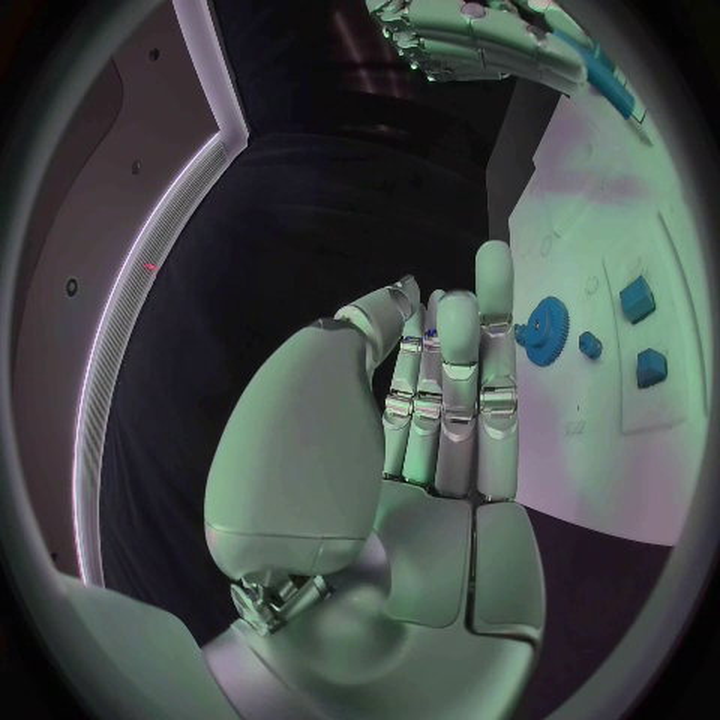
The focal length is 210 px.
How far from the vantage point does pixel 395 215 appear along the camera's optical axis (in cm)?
73.5

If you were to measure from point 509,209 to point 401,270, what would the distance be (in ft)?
1.358

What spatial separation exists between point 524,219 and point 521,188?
74mm

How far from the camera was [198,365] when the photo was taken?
0.660 metres

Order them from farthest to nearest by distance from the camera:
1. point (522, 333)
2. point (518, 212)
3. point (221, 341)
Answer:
point (221, 341) > point (518, 212) > point (522, 333)

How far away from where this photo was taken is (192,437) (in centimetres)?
60.6

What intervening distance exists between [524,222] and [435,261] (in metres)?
0.456

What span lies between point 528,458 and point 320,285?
27.33 inches

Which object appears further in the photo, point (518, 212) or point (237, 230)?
point (237, 230)

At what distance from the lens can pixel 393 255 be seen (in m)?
0.707

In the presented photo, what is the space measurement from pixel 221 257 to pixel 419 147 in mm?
1047

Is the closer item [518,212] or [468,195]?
[518,212]

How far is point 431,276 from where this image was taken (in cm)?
68.8

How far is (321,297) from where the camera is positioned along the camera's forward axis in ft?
2.262

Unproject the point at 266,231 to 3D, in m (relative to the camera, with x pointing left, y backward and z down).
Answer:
(0.417, -0.754, -0.443)

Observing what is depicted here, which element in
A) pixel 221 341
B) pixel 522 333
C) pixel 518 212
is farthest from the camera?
pixel 221 341

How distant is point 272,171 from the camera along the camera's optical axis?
827 millimetres

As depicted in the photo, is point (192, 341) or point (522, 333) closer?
point (522, 333)

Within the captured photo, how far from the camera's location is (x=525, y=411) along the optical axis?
183mm

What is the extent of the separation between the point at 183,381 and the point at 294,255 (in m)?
0.629

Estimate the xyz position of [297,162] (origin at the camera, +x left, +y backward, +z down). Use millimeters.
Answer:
(334, -826, -812)

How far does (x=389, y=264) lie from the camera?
70.2 cm

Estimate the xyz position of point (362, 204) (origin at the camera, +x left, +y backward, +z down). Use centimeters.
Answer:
(0.2, -75.2, -51.7)
